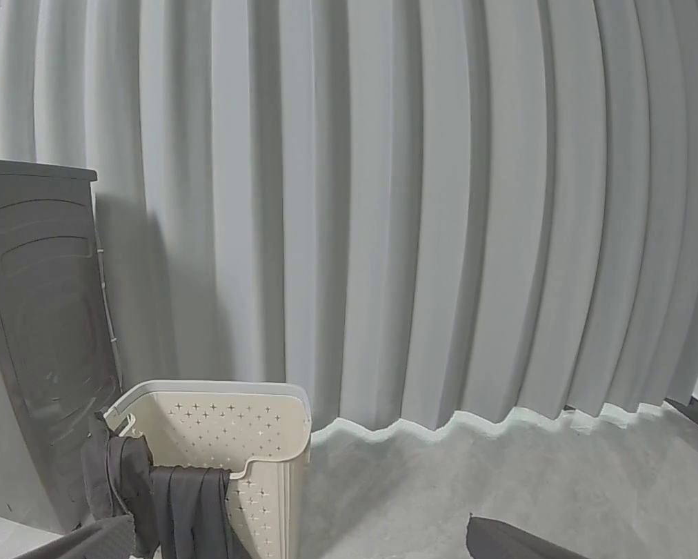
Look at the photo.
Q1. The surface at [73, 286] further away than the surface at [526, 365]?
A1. No

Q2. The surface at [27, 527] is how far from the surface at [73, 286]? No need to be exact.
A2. 64 centimetres

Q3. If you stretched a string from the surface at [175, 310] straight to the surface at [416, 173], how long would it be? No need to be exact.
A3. 80 centimetres

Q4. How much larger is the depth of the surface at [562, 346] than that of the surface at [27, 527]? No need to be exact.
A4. 61 centimetres

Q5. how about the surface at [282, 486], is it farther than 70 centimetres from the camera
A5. No

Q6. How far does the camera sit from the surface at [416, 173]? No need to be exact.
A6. 102 centimetres

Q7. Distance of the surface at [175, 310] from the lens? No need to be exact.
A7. 98 centimetres

